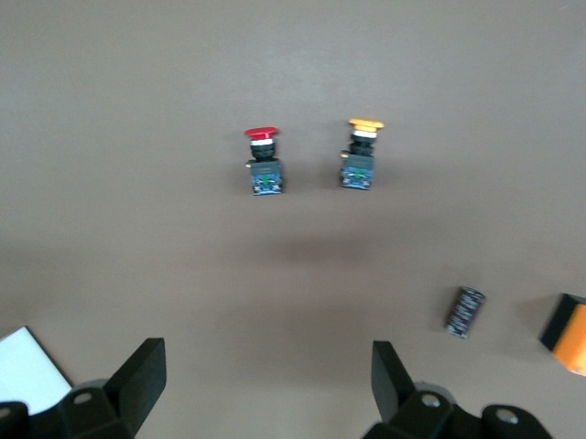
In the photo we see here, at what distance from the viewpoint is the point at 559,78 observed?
1.300 feet

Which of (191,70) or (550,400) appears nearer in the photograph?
(191,70)

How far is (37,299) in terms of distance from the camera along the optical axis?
1.696ft

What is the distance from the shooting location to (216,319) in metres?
0.506

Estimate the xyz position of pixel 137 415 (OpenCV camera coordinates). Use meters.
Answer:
(-0.055, 0.069, 0.124)

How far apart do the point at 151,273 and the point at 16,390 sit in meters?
0.243

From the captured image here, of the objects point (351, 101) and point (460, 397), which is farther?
point (460, 397)

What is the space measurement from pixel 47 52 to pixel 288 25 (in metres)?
0.294

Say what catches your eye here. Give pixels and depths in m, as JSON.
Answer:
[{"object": "black cylinder", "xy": [463, 312], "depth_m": 0.454}]

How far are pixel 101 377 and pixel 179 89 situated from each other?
0.451 meters

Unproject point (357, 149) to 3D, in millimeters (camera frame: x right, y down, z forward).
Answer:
(72, -83, 411)

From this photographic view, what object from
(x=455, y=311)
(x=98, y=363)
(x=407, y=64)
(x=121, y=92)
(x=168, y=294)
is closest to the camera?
(x=407, y=64)

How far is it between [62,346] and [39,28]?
440 mm

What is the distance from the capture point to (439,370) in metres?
0.505

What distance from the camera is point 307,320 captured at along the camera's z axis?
0.497 meters

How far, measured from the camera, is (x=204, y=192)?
458 mm

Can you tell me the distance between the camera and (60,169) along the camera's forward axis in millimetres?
462

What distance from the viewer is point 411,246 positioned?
1.507 feet
